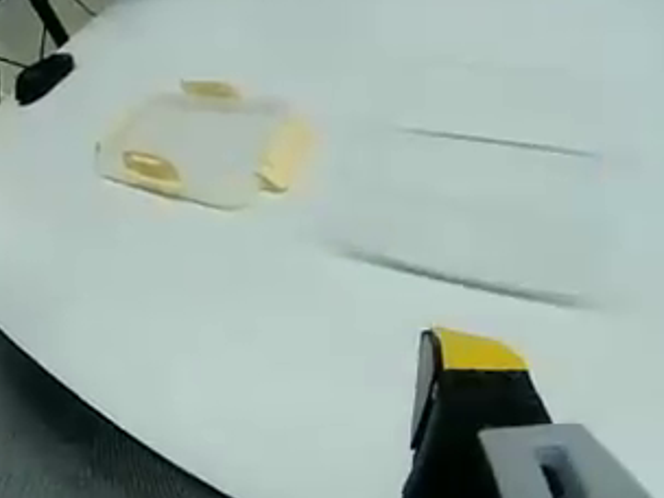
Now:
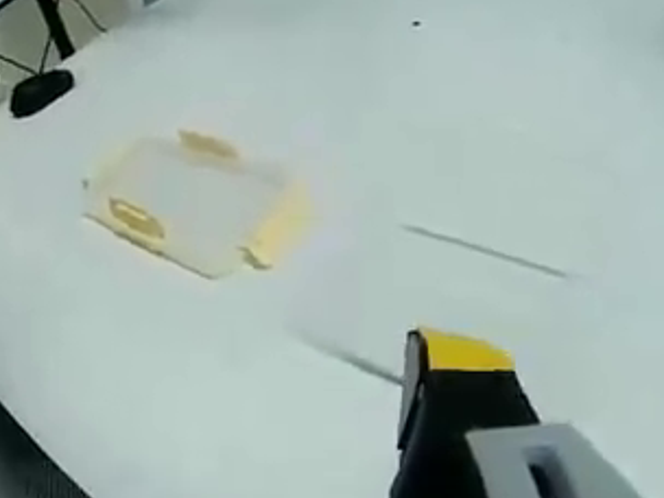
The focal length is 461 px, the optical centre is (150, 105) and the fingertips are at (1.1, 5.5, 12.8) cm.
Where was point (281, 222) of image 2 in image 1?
[290, 146]
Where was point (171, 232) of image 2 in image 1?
[185, 173]
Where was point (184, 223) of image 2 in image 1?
[197, 164]
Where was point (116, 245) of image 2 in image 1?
[134, 197]
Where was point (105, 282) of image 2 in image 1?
[128, 233]
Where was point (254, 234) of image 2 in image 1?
[266, 160]
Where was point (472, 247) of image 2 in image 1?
[481, 141]
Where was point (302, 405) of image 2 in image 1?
[338, 312]
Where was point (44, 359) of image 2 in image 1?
[74, 323]
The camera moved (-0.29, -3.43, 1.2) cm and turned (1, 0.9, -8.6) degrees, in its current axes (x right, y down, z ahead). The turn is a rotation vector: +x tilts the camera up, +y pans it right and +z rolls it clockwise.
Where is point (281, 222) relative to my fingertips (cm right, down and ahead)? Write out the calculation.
Same point in image 1: (290, 146)
Lens distortion: too large to triangulate
Depth: about 32.5 cm
Right of the camera: about 9.7 cm
Down from the camera: about 8.7 cm
Offset = (right, down, depth) - fingertips = (9.7, 8.7, 32.5) - (1.1, 5.5, 12.8) = (8.6, 3.2, 19.7) cm
Between the fingers? no
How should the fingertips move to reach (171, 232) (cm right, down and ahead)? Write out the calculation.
Same point in image 1: (185, 173)
Lens distortion: small
Corrected for the turn = (185, 173) rotated by (-1, -0.9, 8.6) degrees = (167, 185)
Parallax in y = 185 - 232 = -47 px
Pixels from centre = 185 - 105 = 80 px
Depth = (focal length * move down - pixels from centre * move ahead) / parallax = (461 * (-3.43) - 80 * 1.2) / (-47) = (-1581.23 - 96) / (-47) = -1677.23 / (-47) = 35.7 cm
Right of the camera: about 1.6 cm
Down from the camera: about 10.1 cm
Offset = (right, down, depth) - fingertips = (1.6, 10.1, 35.7) - (1.1, 5.5, 12.8) = (0.5, 4.6, 22.9) cm
Between the fingers? no
